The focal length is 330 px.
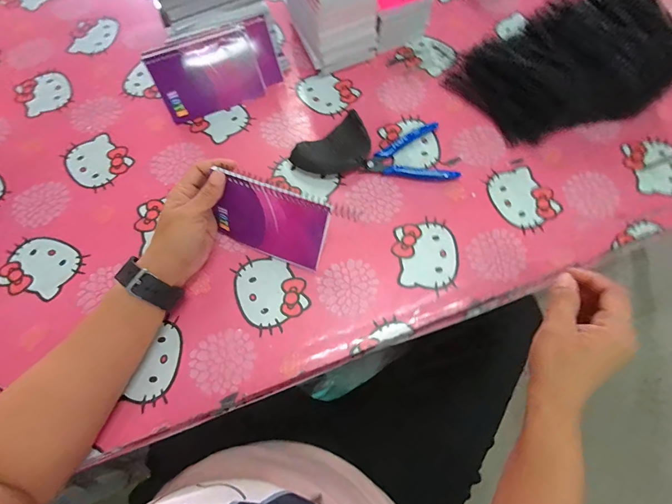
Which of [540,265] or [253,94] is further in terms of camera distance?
[253,94]

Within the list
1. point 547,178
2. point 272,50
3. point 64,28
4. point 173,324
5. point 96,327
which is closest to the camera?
point 96,327

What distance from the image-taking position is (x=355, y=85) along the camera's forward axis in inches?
18.50

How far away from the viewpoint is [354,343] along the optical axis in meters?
0.344

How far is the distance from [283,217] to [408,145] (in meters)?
0.199

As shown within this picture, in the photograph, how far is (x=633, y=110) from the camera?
42.4cm

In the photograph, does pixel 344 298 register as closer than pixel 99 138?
Yes

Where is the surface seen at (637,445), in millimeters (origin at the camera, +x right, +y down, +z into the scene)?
(991, 638, 1082)

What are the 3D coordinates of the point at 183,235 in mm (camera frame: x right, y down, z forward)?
(-147, -16, 317)

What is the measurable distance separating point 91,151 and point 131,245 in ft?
0.512

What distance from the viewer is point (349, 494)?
32.6 centimetres

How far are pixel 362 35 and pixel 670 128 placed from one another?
42.1cm

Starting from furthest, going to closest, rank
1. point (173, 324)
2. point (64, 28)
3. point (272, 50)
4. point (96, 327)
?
1. point (64, 28)
2. point (272, 50)
3. point (173, 324)
4. point (96, 327)

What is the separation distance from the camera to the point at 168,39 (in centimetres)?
40.9

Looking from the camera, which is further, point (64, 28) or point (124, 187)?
point (64, 28)

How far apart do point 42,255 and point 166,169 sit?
17.0cm

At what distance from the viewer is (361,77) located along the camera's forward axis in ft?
1.559

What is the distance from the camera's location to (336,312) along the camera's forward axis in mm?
356

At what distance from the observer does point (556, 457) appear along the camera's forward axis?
0.252 metres

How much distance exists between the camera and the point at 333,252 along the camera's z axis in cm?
38.0

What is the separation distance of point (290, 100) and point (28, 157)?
349 millimetres

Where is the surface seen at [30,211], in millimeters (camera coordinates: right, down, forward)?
(-372, -49, 400)

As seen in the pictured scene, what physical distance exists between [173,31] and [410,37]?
0.324 m
